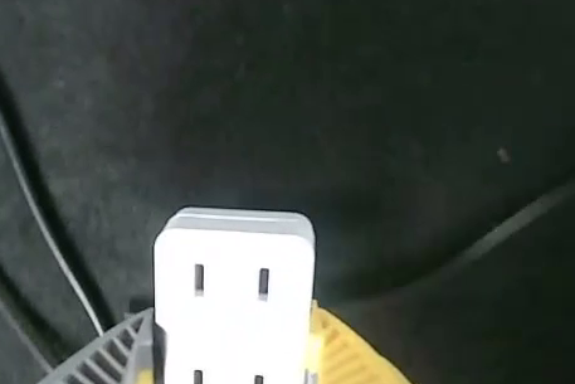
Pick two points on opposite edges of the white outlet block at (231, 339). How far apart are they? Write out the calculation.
True size: about 2.8 cm
Endpoints: (165, 339), (307, 339)
Size in pixels = 307 - 165 = 142 px
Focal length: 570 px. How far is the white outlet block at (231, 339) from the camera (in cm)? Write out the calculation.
Distance = focal length * true size / size in pixels = 570 * 2.8 / 142 = 11.2 cm
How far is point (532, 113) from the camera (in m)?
0.126
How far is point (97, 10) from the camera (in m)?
0.119
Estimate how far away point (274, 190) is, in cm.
13.3
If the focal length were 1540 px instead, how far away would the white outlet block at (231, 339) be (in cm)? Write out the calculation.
Distance = focal length * true size / size in pixels = 1540 * 2.8 / 142 = 30.4 cm
